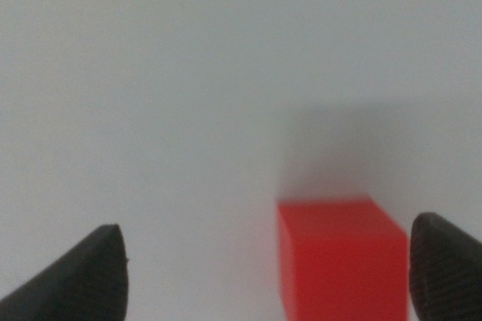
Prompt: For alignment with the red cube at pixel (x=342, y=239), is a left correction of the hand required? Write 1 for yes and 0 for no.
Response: 0

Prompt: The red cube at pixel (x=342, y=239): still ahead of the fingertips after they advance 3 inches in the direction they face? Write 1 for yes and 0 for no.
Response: 0

